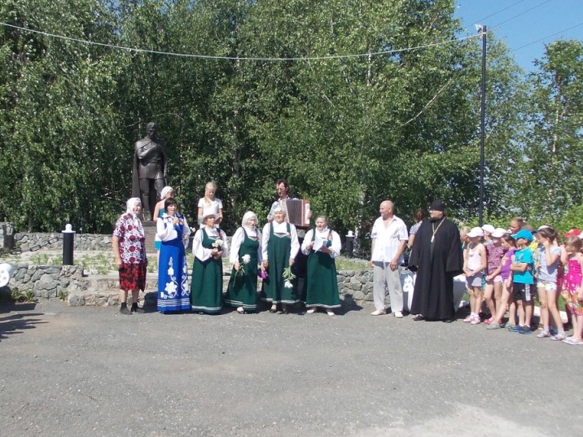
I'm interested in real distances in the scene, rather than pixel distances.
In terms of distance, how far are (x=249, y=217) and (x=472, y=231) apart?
3.22 m

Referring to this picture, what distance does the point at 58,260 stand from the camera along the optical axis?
12814 mm

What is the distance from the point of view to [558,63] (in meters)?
25.5

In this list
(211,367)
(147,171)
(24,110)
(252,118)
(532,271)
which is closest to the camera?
(211,367)

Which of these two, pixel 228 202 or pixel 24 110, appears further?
pixel 228 202

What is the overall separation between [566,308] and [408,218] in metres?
16.3

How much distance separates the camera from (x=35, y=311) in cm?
958

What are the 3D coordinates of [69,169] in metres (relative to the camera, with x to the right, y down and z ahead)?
(-6.61, -1.45, 19.81)

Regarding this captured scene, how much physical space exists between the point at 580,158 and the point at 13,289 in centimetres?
2127

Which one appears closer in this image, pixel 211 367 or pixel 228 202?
pixel 211 367

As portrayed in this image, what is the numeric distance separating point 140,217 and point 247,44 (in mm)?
16115

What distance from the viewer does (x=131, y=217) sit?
9.54 meters

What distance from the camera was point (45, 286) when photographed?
10524mm

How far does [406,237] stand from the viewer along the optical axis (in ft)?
34.5

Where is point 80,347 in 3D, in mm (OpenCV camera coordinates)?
(-2316, 1411, 7336)

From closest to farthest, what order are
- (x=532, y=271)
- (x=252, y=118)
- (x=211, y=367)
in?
(x=211, y=367) < (x=532, y=271) < (x=252, y=118)

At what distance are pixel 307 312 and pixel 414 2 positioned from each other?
16.8 metres

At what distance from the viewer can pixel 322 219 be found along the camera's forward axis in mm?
10028

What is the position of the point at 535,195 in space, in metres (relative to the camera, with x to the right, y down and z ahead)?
(8.96, -0.85, 25.61)

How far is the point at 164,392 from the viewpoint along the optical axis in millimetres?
5756

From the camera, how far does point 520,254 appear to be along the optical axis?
30.6 feet

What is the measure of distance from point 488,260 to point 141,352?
202 inches

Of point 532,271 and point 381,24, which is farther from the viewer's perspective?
point 381,24
